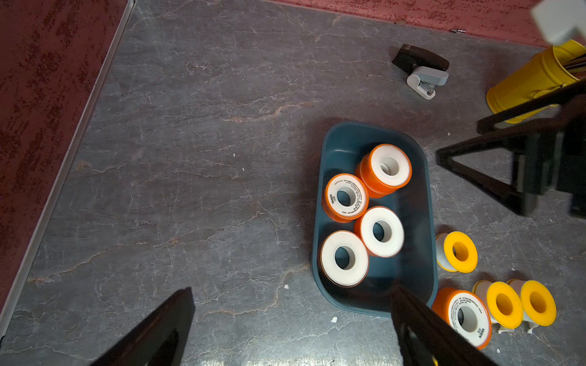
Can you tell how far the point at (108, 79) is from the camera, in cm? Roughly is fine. Around 36 cm
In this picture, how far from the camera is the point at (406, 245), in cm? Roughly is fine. Around 32 cm
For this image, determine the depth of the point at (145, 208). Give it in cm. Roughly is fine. Around 31 cm
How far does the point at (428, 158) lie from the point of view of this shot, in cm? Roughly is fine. Around 40 cm
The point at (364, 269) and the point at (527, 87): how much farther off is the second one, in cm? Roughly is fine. Around 10 cm
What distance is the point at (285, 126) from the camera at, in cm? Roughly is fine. Around 38 cm
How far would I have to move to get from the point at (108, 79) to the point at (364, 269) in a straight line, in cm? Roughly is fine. Around 51 cm
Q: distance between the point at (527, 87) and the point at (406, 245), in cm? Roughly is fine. Around 39 cm
